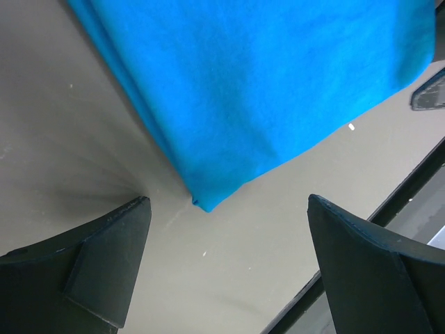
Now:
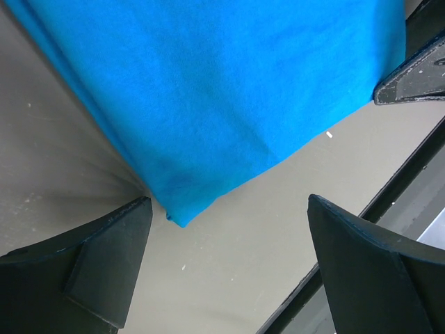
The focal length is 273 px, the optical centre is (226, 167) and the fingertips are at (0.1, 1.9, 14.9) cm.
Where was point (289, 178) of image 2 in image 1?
[310, 168]
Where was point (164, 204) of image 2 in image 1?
[192, 188]
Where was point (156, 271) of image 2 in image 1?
[177, 256]
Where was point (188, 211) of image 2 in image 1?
[214, 196]
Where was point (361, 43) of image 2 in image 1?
[390, 34]
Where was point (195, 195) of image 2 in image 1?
[222, 180]
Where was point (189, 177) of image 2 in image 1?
[218, 161]
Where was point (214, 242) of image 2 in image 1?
[235, 230]
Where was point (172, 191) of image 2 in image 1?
[201, 175]
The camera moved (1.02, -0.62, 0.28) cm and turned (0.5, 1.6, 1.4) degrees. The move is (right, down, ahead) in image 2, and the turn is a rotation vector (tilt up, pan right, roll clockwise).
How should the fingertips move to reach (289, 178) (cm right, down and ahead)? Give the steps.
Match in image 1: (310, 168)
Lens distortion: small
Corrected for the turn = (310, 168) rotated by (-0.5, -1.6, -1.4) degrees = (302, 168)
Shift in x = 302 - 289 = 13 px
Pixels from centre = 302 - 226 = 76 px
Depth = (focal length * move right - pixels from centre * move ahead) / shift = (273 * 1.02 - 76 * 0.28) / 13 = (278.46 - 21.28) / 13 = 257.18 / 13 = 19.8 cm
Right of the camera = (x - centre x) * depth / focal length = (289 - 226) * 19.8 / 273 = 4.6 cm
Down from the camera = (y - centre y) * depth / focal length = (178 - 167) * 19.8 / 273 = 0.8 cm
From the fingertips = (right, down, depth) - fingertips = (4.6, 0.8, 19.8) - (0.1, 1.9, 14.9) = (4.5, -1.1, 4.9) cm
Between the fingers? no
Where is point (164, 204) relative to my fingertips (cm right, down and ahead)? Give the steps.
Match in image 1: (192, 188)
Lens distortion: small
Corrected for the turn = (192, 188) rotated by (-0.5, -1.6, -1.4) degrees = (185, 191)
Shift in x = 185 - 164 = 21 px
Pixels from centre = 185 - 226 = -41 px
Depth = (focal length * move right - pixels from centre * move ahead) / shift = (273 * 1.02 - (-41) * 0.28) / 21 = (278.46 - (-11.48)) / 21 = 289.94 / 21 = 13.8 cm
Right of the camera = (x - centre x) * depth / focal length = (164 - 226) * 13.8 / 273 = -3.1 cm
Down from the camera = (y - centre y) * depth / focal length = (204 - 167) * 13.8 / 273 = 1.9 cm
From the fingertips = (right, down, depth) - fingertips = (-3.1, 1.9, 13.8) - (0.1, 1.9, 14.9) = (-3.2, 0.0, -1.1) cm
Between the fingers? maybe
